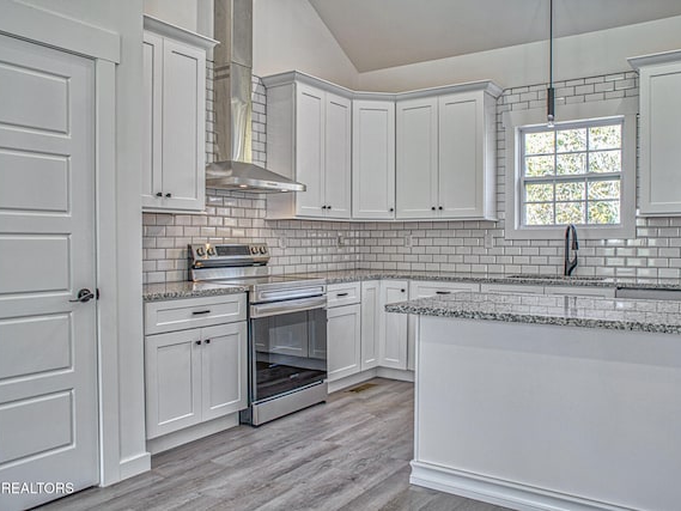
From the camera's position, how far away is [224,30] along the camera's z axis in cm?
415

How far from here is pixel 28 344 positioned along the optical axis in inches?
101

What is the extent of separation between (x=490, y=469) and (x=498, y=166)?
321cm

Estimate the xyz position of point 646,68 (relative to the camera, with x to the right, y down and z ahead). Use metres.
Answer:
(2.28, -1.39, 4.19)

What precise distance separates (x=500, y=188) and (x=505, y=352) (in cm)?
289

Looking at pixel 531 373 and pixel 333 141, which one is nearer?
pixel 531 373

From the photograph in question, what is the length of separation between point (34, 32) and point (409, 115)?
132 inches

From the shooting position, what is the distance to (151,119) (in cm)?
347

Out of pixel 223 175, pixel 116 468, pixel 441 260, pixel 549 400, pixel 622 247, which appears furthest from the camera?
pixel 441 260

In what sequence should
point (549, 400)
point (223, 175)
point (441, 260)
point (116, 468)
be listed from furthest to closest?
point (441, 260) > point (223, 175) > point (116, 468) > point (549, 400)

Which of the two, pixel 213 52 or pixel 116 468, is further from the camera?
pixel 213 52

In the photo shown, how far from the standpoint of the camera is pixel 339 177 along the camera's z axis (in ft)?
16.6

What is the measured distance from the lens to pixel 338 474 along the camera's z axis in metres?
2.96

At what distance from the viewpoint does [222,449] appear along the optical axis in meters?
3.34

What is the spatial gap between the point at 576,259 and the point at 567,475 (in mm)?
2753

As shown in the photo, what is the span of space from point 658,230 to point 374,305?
2.38 m

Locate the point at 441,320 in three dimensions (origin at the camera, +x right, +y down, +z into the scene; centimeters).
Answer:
(48, 31, 272)

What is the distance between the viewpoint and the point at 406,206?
525cm

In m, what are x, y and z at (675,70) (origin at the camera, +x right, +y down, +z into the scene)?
(2.43, -1.35, 4.09)

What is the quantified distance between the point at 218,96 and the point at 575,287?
2972 mm

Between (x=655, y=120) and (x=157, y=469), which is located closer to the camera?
(x=157, y=469)

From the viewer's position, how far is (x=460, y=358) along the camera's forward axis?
2.67 meters

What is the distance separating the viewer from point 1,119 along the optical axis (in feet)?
8.16
